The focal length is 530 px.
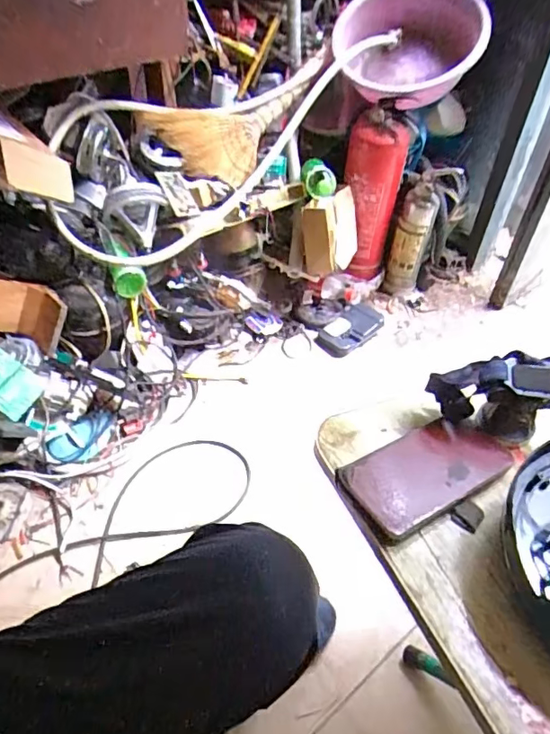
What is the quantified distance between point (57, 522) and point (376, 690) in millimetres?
607

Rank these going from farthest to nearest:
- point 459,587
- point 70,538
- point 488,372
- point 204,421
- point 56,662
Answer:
point 204,421, point 70,538, point 488,372, point 459,587, point 56,662

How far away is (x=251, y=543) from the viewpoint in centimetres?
38.9

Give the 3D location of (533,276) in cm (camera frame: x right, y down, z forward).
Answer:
(73.4, -25.6, 149.1)

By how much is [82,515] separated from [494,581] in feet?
2.518

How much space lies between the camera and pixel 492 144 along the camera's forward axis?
144.9 centimetres

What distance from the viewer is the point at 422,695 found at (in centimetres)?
73.8

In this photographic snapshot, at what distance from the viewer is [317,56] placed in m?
1.290

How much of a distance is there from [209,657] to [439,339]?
47.03 inches

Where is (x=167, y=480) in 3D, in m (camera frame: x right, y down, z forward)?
(-0.211, 0.224, 1.031)

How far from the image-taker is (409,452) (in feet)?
1.612

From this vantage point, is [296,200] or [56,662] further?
[296,200]

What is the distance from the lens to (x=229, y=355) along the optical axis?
1290 millimetres

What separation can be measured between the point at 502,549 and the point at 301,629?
18.7 cm

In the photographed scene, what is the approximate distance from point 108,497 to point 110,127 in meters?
0.774

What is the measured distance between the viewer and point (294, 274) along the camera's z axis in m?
1.313

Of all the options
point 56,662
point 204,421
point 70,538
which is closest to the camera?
point 56,662

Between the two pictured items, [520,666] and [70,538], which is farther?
[70,538]

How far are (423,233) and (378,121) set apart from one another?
12.27 inches

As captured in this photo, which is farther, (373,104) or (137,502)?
(373,104)

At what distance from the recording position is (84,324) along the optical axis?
1137 mm

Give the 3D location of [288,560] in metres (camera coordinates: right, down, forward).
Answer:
(0.011, 0.146, 0.390)

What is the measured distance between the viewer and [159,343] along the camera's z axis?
1.203m
